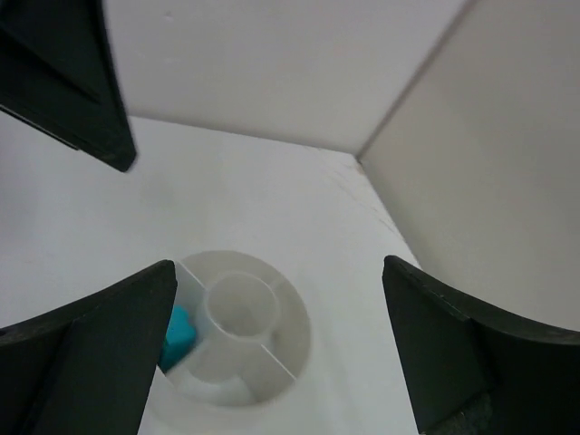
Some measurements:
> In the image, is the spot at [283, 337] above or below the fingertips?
below
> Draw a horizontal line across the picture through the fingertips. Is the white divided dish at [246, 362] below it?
yes
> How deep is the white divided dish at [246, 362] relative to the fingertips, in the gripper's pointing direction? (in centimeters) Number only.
2.3
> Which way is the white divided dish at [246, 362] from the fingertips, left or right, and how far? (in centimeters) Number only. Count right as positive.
-3.3
